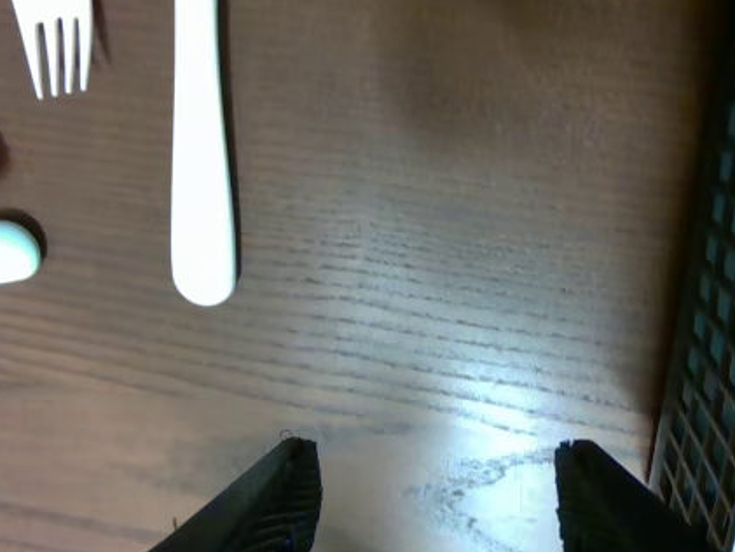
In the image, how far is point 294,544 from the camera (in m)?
0.087

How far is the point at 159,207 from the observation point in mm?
205

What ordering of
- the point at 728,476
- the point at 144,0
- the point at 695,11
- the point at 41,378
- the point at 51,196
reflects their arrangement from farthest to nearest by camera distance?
the point at 41,378
the point at 51,196
the point at 144,0
the point at 695,11
the point at 728,476

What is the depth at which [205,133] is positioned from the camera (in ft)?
0.618

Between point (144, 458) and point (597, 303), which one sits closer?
point (597, 303)

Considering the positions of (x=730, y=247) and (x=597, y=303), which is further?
(x=597, y=303)

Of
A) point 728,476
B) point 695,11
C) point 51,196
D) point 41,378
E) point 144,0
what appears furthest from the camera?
point 41,378

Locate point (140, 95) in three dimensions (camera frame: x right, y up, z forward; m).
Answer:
(-0.073, 0.059, 0.192)

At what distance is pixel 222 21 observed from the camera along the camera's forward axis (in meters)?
0.181

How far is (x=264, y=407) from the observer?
0.227m

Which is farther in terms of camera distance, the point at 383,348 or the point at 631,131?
the point at 383,348

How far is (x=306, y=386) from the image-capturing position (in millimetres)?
221

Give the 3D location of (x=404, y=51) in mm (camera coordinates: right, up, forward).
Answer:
(12, 70, 175)

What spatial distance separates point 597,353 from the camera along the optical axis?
0.198m

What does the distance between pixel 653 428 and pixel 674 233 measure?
7.7 cm

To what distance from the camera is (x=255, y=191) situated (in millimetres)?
197

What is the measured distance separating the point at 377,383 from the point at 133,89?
0.430 ft

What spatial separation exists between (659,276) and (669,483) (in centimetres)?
7.0

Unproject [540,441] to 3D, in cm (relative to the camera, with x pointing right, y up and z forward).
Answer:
(6.7, -6.4, 21.4)

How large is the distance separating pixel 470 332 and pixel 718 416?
85 mm

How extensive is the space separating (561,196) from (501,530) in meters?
0.141

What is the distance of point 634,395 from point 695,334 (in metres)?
0.044

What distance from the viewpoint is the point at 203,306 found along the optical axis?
0.216m
